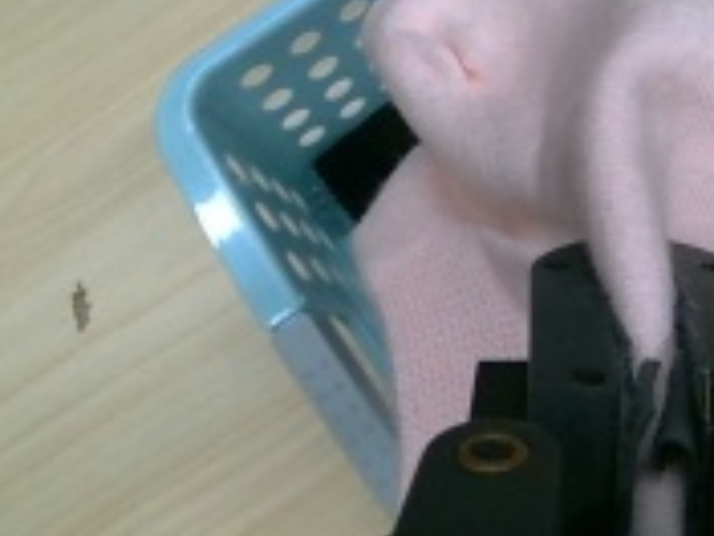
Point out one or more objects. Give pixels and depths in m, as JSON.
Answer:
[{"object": "pink sock", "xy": [647, 119], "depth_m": 0.113}, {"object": "blue basket", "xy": [269, 274], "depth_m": 0.212}]

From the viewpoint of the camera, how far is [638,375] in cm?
8.7

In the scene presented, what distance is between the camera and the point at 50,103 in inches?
12.89

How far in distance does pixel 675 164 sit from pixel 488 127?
0.095 ft

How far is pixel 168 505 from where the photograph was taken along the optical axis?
29.8cm

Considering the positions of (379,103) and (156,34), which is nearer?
(379,103)

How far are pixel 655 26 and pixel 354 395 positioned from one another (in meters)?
0.114

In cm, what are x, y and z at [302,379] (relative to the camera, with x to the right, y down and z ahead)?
(-1.1, 2.5, 20.7)

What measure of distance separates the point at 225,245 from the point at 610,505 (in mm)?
149

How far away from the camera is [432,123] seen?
0.139 m

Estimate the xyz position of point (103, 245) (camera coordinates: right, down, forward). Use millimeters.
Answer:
(-81, -7, 316)

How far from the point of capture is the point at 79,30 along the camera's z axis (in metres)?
0.329

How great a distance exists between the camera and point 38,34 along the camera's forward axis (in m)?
0.332

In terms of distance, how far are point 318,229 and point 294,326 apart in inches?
2.75

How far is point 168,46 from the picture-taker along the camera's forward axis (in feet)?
1.053

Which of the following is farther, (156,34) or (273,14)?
(156,34)

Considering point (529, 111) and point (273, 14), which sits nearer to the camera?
point (529, 111)

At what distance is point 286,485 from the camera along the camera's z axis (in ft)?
0.954
